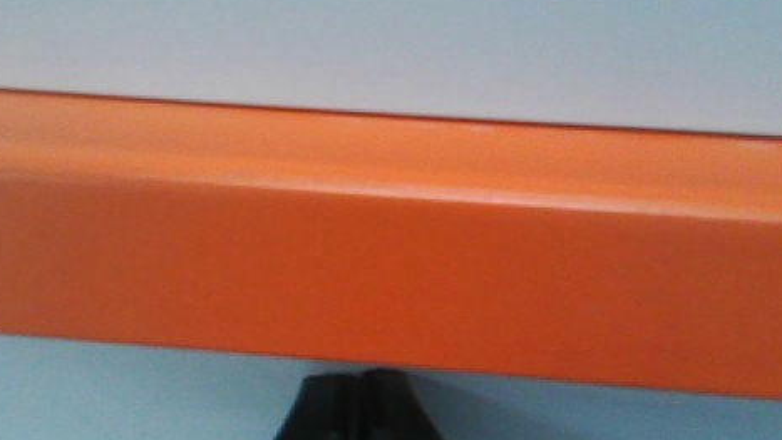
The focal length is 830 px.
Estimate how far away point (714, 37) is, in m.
0.089
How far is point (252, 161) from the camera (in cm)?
9.0
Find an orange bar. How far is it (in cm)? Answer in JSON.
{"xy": [350, 248], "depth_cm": 8.8}
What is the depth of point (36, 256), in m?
0.092
